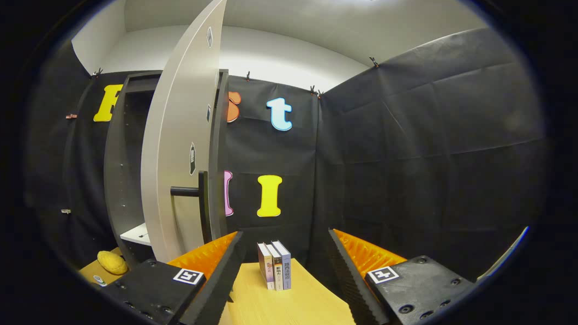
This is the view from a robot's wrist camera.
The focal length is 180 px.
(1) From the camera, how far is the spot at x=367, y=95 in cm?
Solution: Roughly 79.4cm from the viewpoint.
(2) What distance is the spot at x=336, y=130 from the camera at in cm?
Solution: Approximately 102.1cm.
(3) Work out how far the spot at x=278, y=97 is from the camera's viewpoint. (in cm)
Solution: The spot at x=278, y=97 sits about 112.2cm away.
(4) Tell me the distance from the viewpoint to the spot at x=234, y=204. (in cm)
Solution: 92.8cm from the camera.
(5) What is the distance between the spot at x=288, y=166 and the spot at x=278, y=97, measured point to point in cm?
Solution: They're about 53.1cm apart.
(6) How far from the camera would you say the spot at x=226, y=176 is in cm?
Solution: The spot at x=226, y=176 sits about 92.3cm away.
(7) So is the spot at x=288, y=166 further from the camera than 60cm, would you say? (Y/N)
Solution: Y.
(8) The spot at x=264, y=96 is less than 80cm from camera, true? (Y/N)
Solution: N.
